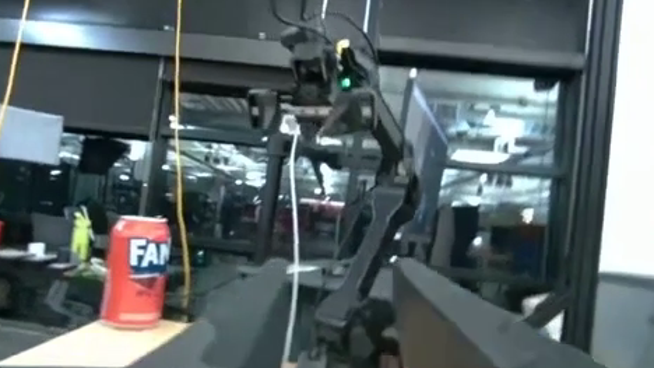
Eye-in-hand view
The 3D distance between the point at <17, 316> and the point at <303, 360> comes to 327 centimetres.
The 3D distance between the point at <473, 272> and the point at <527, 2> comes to 205 centimetres.
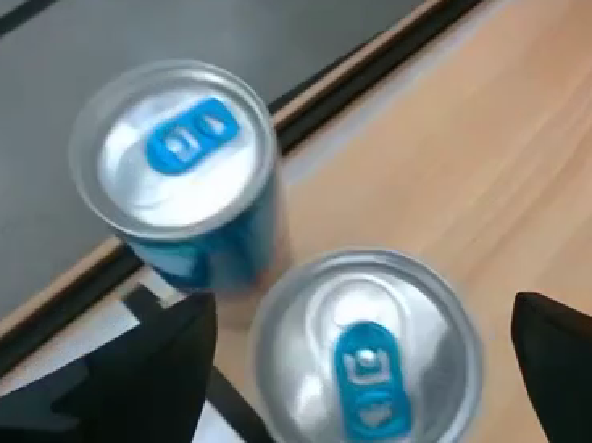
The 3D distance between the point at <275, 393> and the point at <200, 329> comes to 3 centimetres.
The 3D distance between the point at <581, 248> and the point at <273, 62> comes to 133 centimetres.
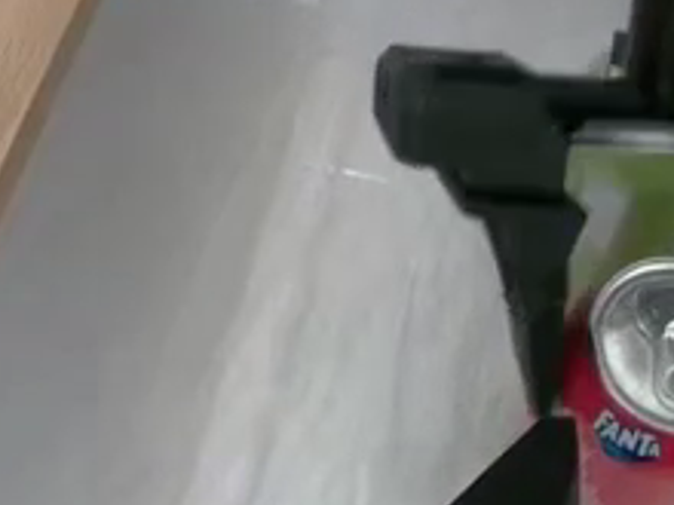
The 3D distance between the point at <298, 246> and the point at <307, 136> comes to 5 centimetres.
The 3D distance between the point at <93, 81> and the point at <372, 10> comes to 13 centimetres.
